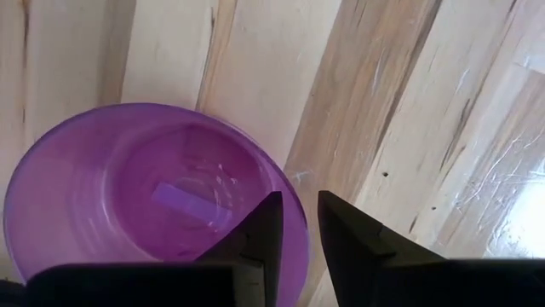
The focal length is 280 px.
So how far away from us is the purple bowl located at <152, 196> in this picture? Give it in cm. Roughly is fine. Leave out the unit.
15
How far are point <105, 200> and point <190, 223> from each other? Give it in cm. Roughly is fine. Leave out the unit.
5
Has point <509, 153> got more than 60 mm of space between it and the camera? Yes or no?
Yes
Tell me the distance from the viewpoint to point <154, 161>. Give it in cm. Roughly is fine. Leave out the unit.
14
